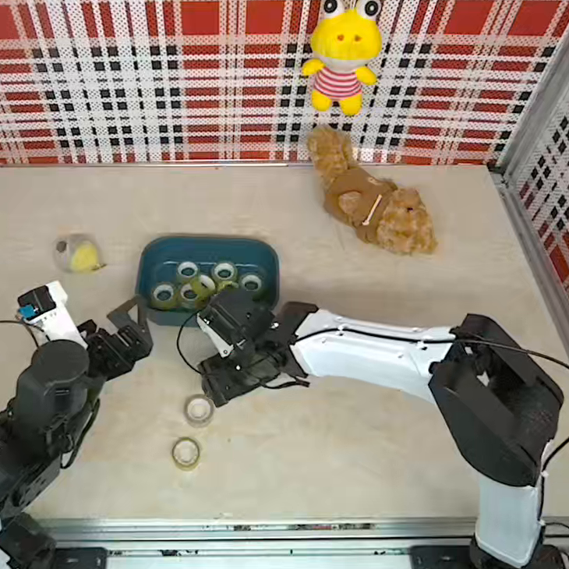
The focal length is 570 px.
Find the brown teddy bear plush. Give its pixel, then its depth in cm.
(384, 214), 104.3 cm
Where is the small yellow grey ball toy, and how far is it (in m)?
(82, 253), 1.028 m
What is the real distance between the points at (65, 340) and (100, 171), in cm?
72.3
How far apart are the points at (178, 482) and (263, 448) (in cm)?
13.7
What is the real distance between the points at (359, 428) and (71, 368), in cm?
51.5
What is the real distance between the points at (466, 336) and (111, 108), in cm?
87.4
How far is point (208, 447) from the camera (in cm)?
87.6
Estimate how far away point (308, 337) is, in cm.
62.5
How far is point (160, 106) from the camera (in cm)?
118.6
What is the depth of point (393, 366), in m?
0.54
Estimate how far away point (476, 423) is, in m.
0.48
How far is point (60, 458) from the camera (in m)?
0.58
